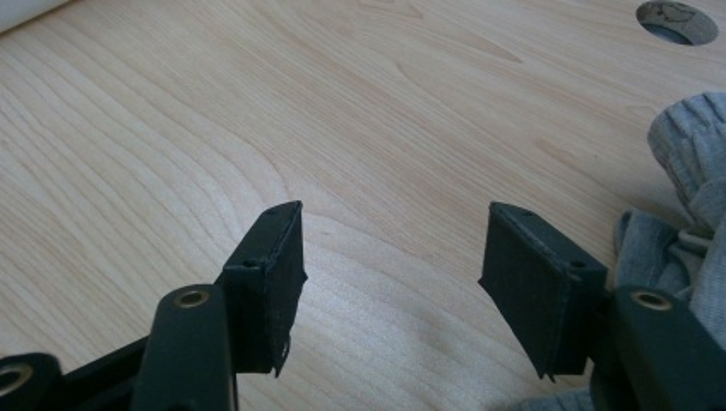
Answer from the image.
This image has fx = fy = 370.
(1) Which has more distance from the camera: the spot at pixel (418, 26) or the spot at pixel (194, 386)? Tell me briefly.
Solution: The spot at pixel (418, 26) sits farther back.
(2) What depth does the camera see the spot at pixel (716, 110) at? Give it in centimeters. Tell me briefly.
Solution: Approximately 13.3 cm.
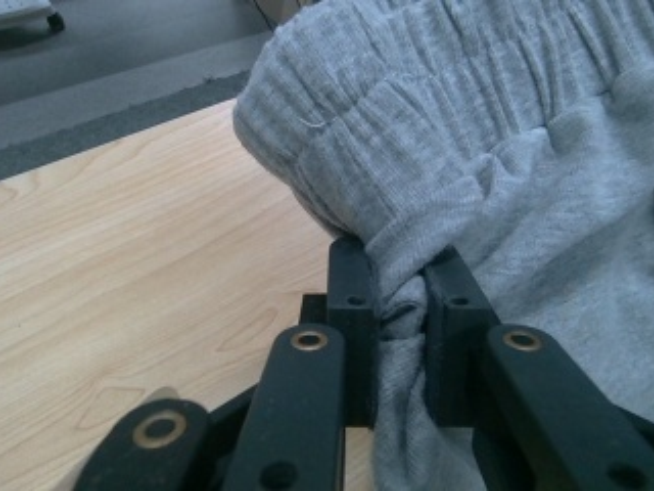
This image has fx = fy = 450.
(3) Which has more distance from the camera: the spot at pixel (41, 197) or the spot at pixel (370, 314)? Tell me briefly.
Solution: The spot at pixel (41, 197) sits farther back.
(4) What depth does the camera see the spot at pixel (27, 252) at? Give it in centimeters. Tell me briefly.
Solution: Approximately 26.2 cm.
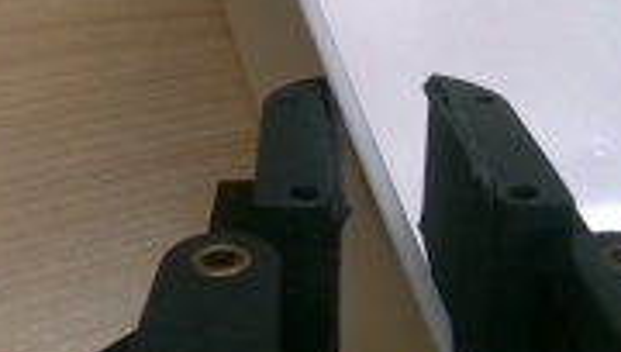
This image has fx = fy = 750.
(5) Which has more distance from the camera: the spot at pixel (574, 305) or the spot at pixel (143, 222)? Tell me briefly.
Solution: The spot at pixel (143, 222) sits farther back.
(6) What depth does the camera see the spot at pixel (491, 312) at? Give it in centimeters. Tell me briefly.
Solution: Approximately 7.9 cm.
